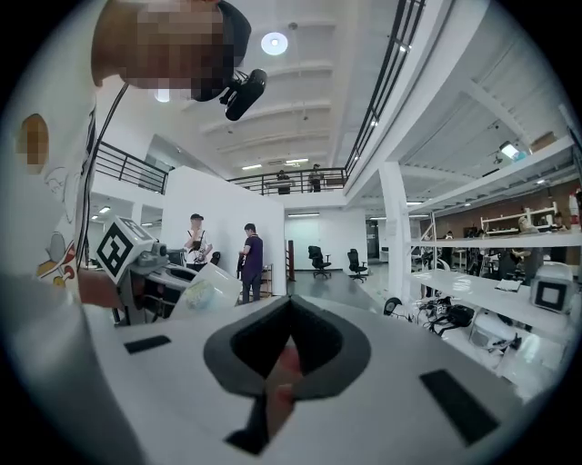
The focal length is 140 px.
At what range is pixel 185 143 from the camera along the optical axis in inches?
181.96

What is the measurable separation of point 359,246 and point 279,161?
20.392 ft

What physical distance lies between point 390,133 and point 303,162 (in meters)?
6.719

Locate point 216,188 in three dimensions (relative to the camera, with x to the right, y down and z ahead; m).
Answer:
(-1.919, -1.103, 3.295)

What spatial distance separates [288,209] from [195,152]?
5.299 metres

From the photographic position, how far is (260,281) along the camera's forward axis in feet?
8.244

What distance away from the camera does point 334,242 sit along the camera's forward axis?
17.717 feet

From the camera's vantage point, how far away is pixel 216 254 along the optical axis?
9.759 ft

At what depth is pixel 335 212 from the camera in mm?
5513

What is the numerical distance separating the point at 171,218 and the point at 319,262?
16.765ft

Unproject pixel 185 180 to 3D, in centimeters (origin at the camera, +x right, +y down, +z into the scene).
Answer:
(-320.4, -154.7, 352.4)

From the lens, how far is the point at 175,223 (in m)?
3.390

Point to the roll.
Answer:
(205, 289)

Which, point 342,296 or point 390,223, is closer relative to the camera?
point 390,223

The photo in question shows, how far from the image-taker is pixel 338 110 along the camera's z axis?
336.2cm

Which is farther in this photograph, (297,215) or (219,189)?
(297,215)

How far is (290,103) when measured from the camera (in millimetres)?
3982

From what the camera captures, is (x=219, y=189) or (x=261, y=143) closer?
(x=219, y=189)
